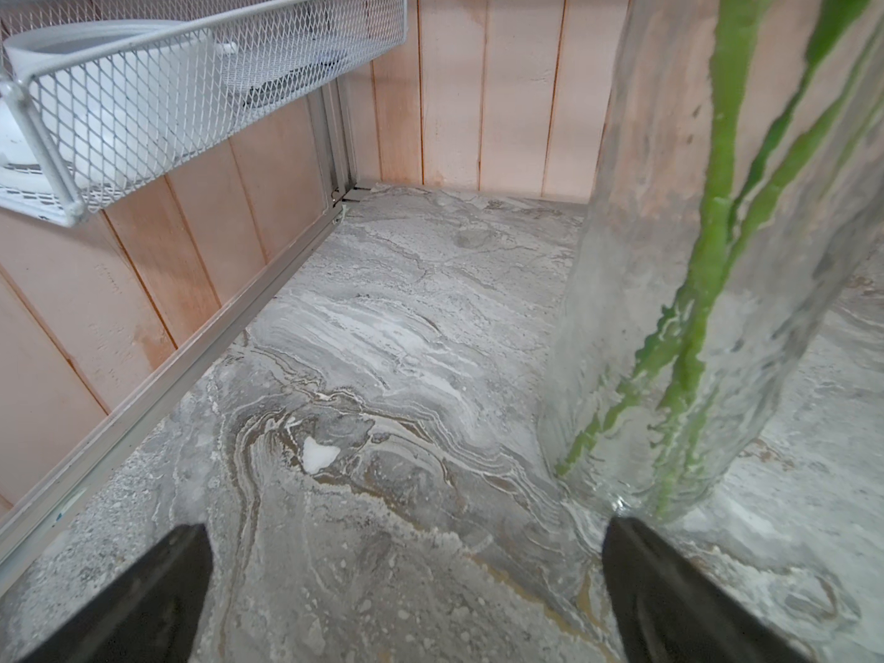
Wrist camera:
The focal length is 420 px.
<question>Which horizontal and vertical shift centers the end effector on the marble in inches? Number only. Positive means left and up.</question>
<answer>-0.2, -3.5</answer>
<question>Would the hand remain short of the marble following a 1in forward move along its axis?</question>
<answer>yes</answer>
